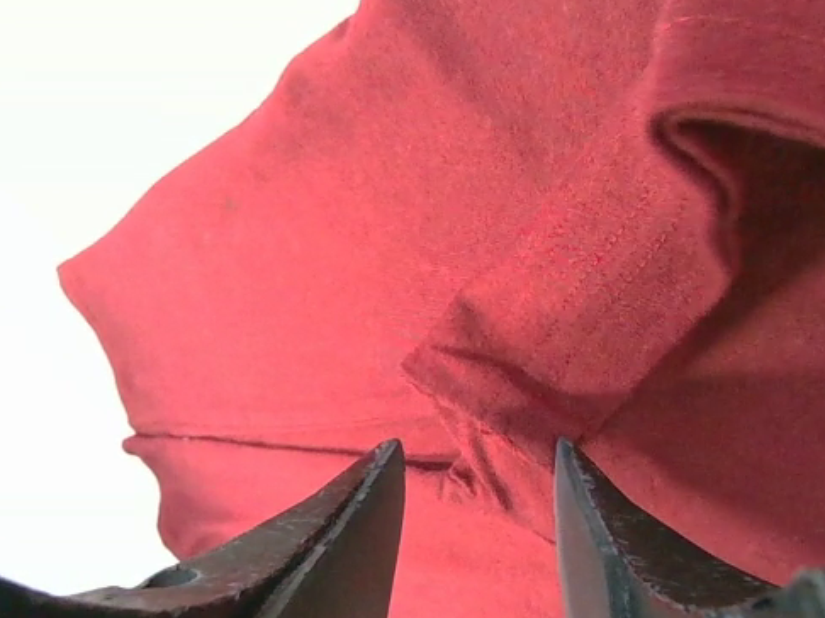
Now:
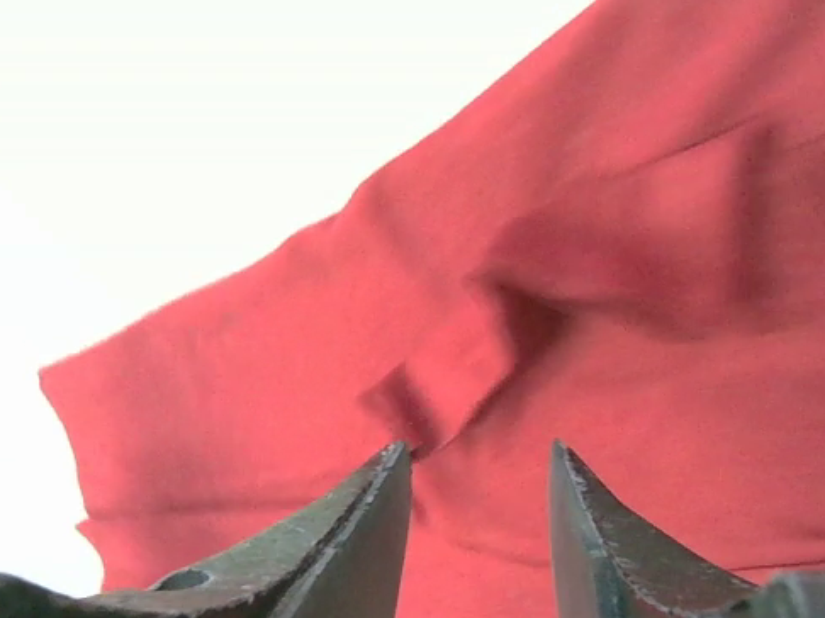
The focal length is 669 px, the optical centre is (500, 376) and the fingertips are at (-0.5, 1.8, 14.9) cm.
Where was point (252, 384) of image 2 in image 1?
[272, 294]
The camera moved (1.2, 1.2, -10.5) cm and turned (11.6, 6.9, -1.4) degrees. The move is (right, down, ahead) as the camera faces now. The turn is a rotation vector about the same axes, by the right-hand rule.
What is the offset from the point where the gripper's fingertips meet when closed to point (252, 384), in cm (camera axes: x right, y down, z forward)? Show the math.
Same point in image 1: (272, 294)
Lens distortion: small
Without the rotation = (272, 294) rotated by (-11.6, -6.9, 1.4) degrees = (180, 423)
Disparity in x = 180 − 252 = -72 px
Pixels from centre = 180 − 500 = -320 px
Depth = (focal length × move right − pixels from centre × move ahead) ÷ disparity = (669 × 1.2 − (-320) × (-10.5)) ÷ (-72) = (802.8 − 3360) ÷ (-72) = -2557.2 ÷ (-72) = 35.5 cm
Right of the camera = (x − centre x) × depth ÷ focal length = (252 − 500) × 35.5 ÷ 669 = -13.2 cm
Down from the camera = (y − centre y) × depth ÷ focal length = (384 − 376) × 35.5 ÷ 669 = 0.4 cm
From the fingertips = (right, down, depth) − fingertips = (-13.2, 0.4, 35.5) − (-0.5, 1.8, 14.9) = (-12.7, -1.4, 20.6) cm
Between the fingers? no
